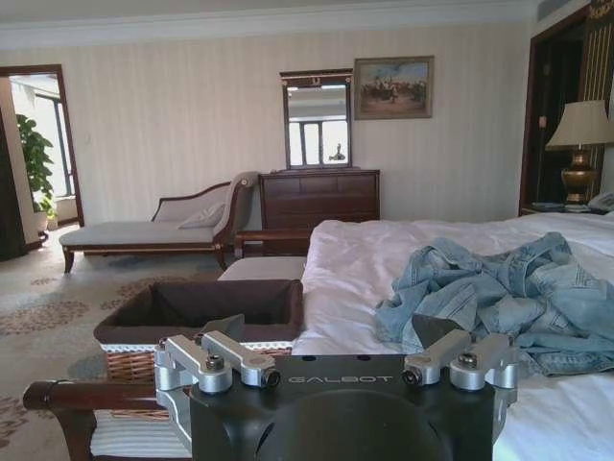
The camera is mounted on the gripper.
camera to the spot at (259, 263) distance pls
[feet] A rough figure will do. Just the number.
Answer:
7
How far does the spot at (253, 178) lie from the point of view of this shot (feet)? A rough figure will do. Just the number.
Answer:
12
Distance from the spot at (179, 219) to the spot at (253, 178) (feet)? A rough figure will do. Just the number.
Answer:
4
